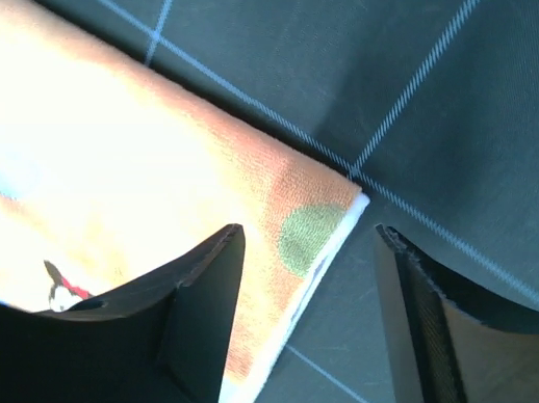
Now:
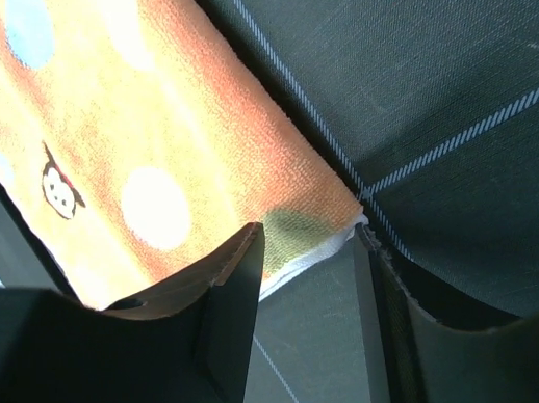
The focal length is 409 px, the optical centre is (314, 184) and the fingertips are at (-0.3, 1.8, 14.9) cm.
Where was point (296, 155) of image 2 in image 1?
[293, 160]
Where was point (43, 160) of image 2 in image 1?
[48, 284]
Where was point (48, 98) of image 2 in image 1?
[45, 218]
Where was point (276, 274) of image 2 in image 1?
[308, 274]
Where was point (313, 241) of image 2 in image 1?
[331, 226]
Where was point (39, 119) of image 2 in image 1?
[40, 241]
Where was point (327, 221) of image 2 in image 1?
[337, 205]
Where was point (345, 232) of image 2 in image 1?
[355, 210]
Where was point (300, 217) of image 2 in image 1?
[314, 209]
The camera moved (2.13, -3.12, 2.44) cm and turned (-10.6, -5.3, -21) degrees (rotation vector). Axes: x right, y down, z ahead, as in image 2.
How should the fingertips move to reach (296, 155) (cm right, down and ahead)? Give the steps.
Match in image 1: (293, 160)
Lens distortion: small
With the camera's turn undone = (293, 160) rotated by (10.6, 5.3, 21) degrees = (354, 85)
Shift in y = 85 − 155 = -70 px
Pixels from centre = 85 − 184 = -99 px
Depth = (focal length × move down − pixels from centre × move ahead) / shift = (409 × (-3.12) − (-99) × 2.44) / (-70) = (-1276.08 − (-241.56)) / (-70) = -1034.52 / (-70) = 14.8 cm
Right of the camera = (x − centre x) × depth / focal length = (296 − 314) × 14.8 / 409 = -0.7 cm
Down from the camera = (y − centre y) × depth / focal length = (155 − 184) × 14.8 / 409 = -1.0 cm
From the fingertips = (right, down, depth) − fingertips = (-0.7, -1.0, 14.8) − (-0.3, 1.8, 14.9) = (-0.4, -2.8, -0.1) cm
Between the fingers? no
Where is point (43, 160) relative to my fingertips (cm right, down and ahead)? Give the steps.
Match in image 1: (48, 284)
Lens distortion: small
With the camera's turn undone = (48, 284) rotated by (10.6, 5.3, 21) degrees = (96, 116)
Shift in x = 96 − 43 = 53 px
Pixels from centre = 96 − 314 = -218 px
Depth = (focal length × move right − pixels from centre × move ahead) / shift = (409 × 2.13 − (-218) × 2.44) / 53 = (871.17 − (-531.92)) / 53 = 1403.09 / 53 = 26.5 cm
Right of the camera ≈ -17.9 cm
Down from the camera ≈ -1.6 cm
From the fingertips = (right, down, depth) − fingertips = (-17.9, -1.6, 26.5) − (-0.3, 1.8, 14.9) = (-17.6, -3.4, 11.6) cm
Between the fingers? no
